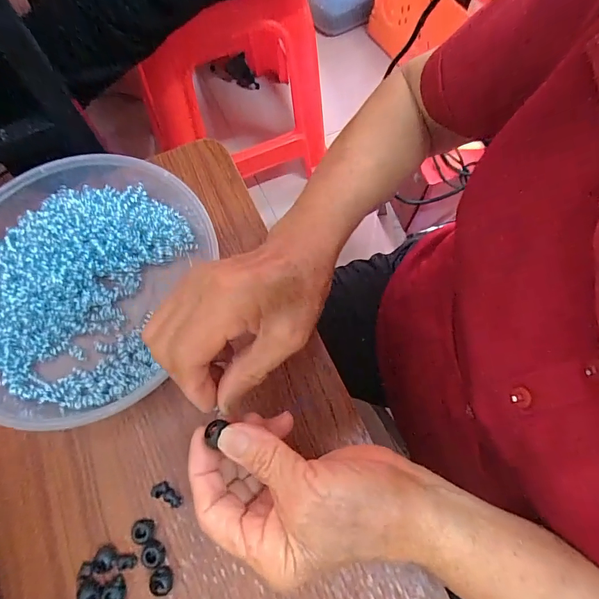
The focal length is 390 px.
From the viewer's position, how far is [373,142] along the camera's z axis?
29.1 cm

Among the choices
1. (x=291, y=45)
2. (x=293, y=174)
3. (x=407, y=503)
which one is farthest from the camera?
(x=293, y=174)

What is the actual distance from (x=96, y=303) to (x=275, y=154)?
2.203 ft

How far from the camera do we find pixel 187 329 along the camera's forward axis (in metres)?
0.194

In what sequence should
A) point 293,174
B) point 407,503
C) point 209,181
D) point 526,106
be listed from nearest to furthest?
point 407,503
point 526,106
point 209,181
point 293,174

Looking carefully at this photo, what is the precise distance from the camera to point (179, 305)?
20.4 centimetres

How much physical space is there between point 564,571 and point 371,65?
1275 millimetres

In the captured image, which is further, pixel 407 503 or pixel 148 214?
pixel 148 214

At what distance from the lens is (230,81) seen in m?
1.151

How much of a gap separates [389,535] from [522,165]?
205 mm

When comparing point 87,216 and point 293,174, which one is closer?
point 87,216

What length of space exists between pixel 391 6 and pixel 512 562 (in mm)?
1476

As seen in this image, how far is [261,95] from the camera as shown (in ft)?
3.899

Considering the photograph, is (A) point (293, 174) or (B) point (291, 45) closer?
(B) point (291, 45)

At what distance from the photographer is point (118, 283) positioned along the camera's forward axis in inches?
13.02

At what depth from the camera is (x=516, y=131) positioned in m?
0.224

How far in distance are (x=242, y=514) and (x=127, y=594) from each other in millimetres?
143

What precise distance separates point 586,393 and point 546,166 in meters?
0.121

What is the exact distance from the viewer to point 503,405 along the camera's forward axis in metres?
0.252

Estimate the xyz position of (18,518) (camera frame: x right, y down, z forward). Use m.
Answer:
(-0.215, 0.166, 0.290)

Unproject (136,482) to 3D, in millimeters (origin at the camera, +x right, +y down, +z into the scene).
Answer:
(-125, 138, 292)

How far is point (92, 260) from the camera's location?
12.69 inches

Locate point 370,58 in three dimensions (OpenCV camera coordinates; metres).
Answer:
(0.208, -0.726, 1.173)
